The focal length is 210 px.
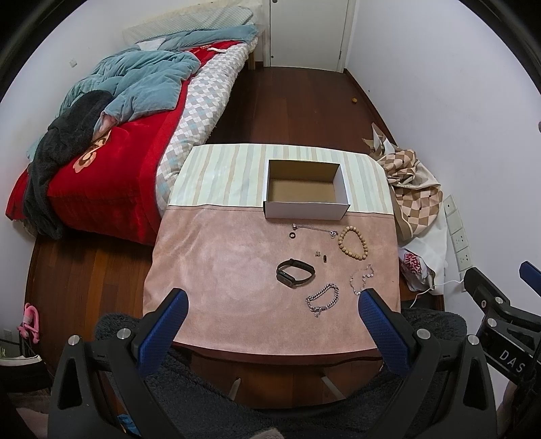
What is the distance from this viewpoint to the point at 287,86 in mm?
1585

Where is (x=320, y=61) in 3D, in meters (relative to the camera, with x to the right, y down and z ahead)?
(0.552, -1.915, 1.740)

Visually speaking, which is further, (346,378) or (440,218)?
(440,218)

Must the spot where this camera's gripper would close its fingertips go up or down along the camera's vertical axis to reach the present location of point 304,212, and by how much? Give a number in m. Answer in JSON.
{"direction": "up", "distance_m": 0.071}

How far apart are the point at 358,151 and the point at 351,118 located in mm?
410

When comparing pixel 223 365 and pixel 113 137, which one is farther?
pixel 223 365

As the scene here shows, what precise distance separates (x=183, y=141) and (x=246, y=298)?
1.646ft

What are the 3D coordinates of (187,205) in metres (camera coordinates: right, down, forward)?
(-0.210, -0.058, 0.482)

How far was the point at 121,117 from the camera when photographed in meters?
0.585

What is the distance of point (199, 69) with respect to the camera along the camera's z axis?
820 millimetres

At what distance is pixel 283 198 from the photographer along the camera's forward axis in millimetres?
493

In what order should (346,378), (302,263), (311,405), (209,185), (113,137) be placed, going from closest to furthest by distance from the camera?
(302,263) → (209,185) → (113,137) → (311,405) → (346,378)

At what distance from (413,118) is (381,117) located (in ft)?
1.430

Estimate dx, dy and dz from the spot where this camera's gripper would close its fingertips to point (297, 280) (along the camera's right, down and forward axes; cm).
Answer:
(5.0, 6.9, 27.7)

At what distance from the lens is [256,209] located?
0.479 m

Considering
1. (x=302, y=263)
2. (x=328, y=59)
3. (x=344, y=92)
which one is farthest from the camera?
(x=328, y=59)

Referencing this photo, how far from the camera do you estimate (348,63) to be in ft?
5.491

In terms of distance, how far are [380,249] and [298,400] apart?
0.675 meters

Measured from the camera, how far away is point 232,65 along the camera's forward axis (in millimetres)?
919

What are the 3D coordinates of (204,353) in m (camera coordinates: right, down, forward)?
(-0.136, 0.248, 0.345)

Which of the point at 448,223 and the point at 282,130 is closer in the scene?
the point at 448,223

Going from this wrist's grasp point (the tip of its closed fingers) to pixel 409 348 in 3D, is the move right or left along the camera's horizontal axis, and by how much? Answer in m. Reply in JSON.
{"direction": "right", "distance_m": 0.054}

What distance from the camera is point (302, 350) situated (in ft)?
1.130

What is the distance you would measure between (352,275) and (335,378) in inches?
22.27

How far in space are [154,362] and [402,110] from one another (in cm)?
154.5

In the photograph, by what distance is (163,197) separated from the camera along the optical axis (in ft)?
1.669

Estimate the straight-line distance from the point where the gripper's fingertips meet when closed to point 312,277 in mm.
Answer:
298
